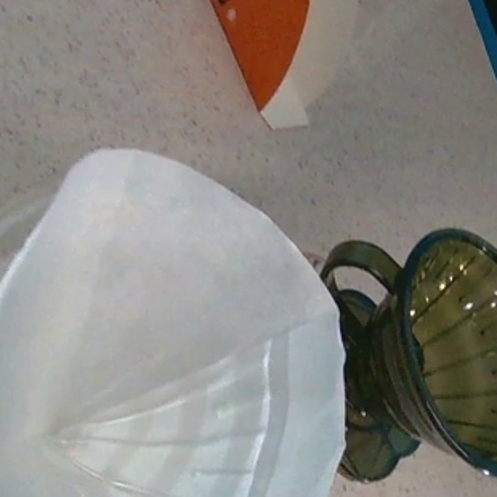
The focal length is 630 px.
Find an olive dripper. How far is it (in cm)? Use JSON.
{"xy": [476, 356], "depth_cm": 30.3}
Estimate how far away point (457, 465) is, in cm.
48.9
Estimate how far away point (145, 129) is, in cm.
40.4
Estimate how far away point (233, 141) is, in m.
0.450
